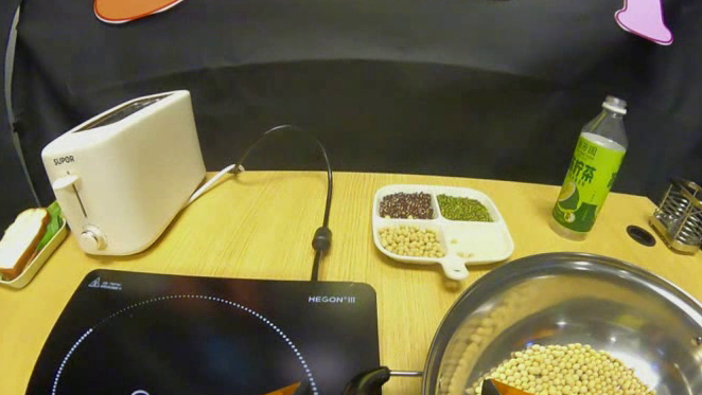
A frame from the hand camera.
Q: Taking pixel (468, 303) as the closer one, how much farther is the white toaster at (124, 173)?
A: Estimated 11.6 cm.
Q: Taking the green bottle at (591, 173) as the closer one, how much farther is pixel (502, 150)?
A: Estimated 24.4 cm.
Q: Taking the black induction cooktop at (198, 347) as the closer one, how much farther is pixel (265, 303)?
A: Estimated 4.4 cm.
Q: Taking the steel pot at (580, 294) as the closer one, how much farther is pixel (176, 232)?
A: Estimated 16.8 cm.
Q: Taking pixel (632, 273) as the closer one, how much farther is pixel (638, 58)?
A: Estimated 25.1 cm.
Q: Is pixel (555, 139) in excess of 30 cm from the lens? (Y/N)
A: Y
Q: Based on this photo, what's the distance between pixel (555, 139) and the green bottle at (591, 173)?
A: Best guess: 26.9 cm.
